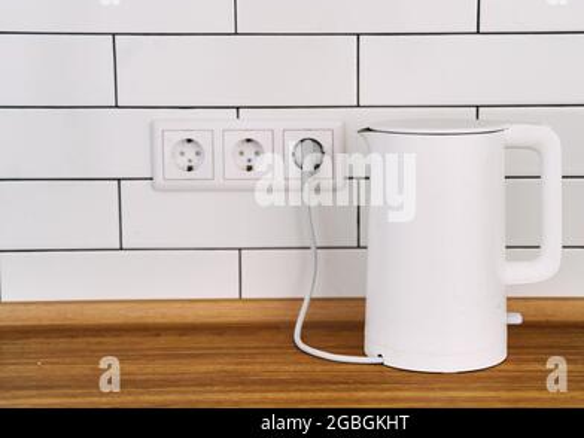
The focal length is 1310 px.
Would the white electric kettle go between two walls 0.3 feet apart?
no
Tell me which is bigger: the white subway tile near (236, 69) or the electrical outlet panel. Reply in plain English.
The white subway tile is the bigger object.
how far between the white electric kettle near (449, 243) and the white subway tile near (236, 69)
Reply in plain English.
Roughly 1.1 feet.
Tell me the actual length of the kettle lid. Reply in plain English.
Roughly 0.5 feet.
